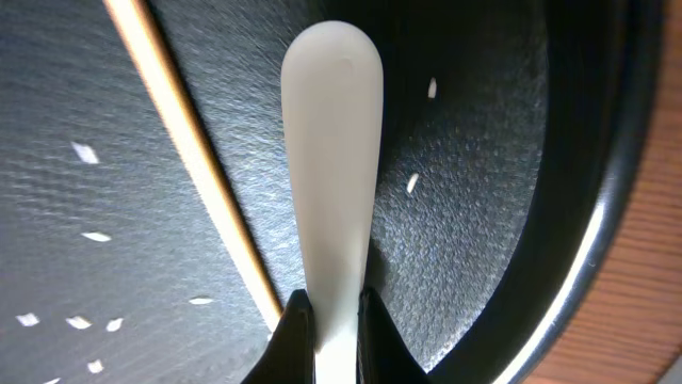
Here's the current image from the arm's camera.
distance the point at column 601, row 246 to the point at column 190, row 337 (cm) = 16
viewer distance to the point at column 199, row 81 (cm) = 10
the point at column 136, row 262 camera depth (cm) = 13
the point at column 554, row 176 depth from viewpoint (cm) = 11
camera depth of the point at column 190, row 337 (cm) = 15
